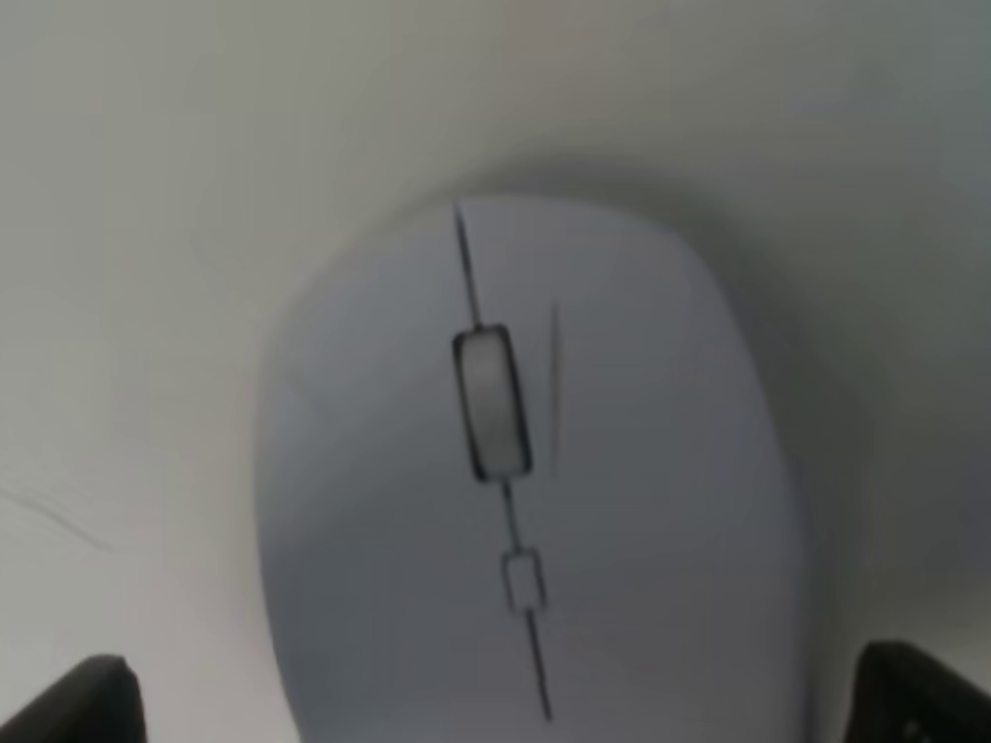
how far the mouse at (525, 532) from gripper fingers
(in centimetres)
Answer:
2.0 cm
